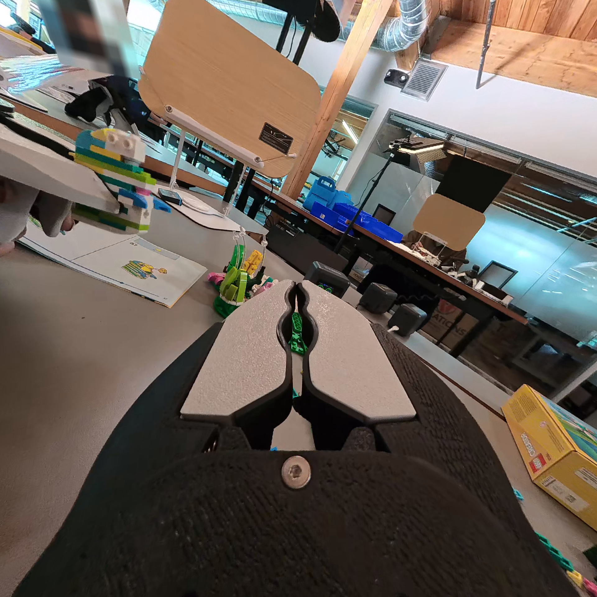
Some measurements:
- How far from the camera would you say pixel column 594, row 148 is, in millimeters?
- 2633 mm.
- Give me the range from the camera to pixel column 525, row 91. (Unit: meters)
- 2.842 m.
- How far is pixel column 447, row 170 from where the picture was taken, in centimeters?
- 138.9 cm.
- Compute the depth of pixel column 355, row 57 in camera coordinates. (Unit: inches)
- 98.0 in.
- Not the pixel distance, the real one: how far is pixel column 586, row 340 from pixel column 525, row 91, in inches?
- 114.6 in.
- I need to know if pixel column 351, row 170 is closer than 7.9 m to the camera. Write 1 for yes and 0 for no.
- 1
